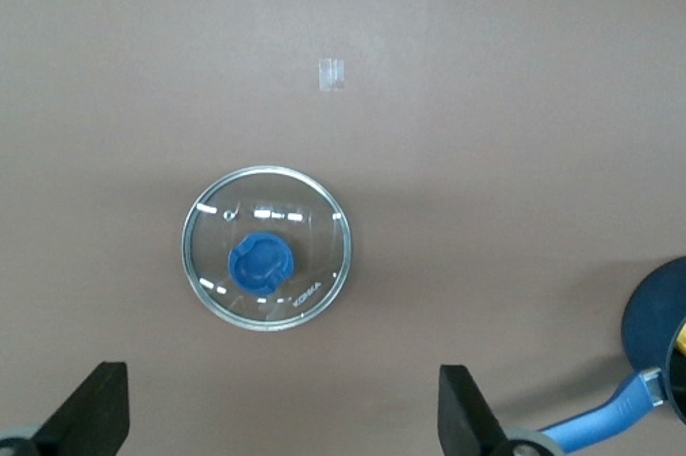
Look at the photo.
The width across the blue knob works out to 6 centimetres.
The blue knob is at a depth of 49 centimetres.
